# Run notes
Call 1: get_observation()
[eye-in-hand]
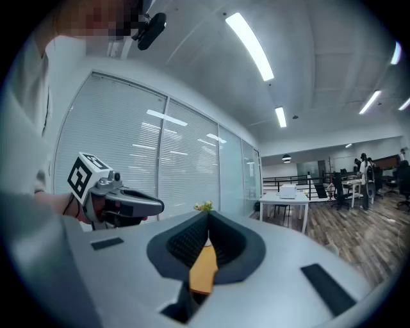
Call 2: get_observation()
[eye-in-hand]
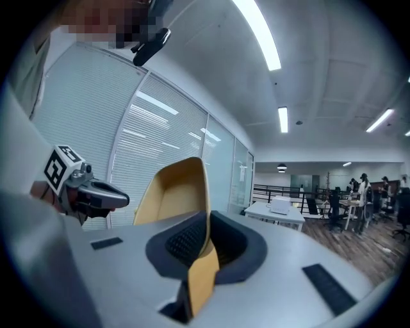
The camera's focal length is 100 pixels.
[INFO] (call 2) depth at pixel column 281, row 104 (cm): 228
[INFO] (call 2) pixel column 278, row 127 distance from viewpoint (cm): 319
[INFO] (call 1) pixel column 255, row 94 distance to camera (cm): 238
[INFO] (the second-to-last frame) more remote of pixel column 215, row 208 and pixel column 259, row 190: pixel column 259, row 190
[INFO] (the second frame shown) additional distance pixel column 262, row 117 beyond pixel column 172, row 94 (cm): 188
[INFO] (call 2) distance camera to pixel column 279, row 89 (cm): 185
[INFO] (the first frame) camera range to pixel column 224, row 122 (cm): 219
